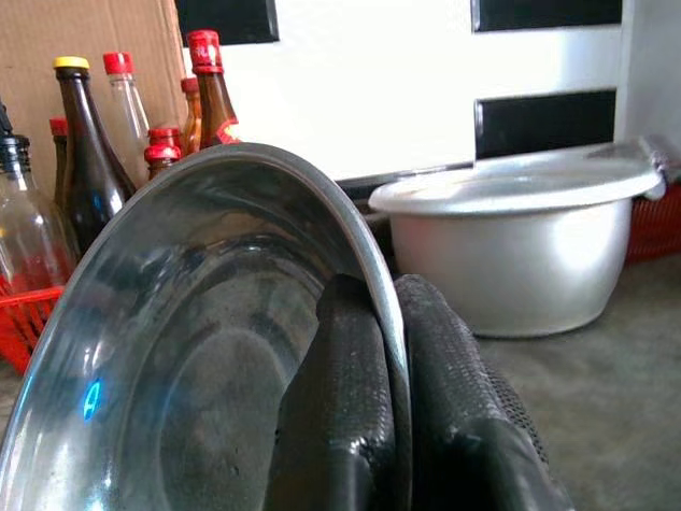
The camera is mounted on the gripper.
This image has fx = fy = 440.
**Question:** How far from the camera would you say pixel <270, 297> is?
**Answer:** approximately 15.2 cm

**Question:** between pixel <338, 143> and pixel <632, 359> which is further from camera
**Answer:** pixel <338, 143>

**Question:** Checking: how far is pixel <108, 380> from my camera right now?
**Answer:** approximately 16.6 cm

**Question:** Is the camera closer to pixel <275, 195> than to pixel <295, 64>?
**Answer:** yes

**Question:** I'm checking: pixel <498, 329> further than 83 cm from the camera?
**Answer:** no

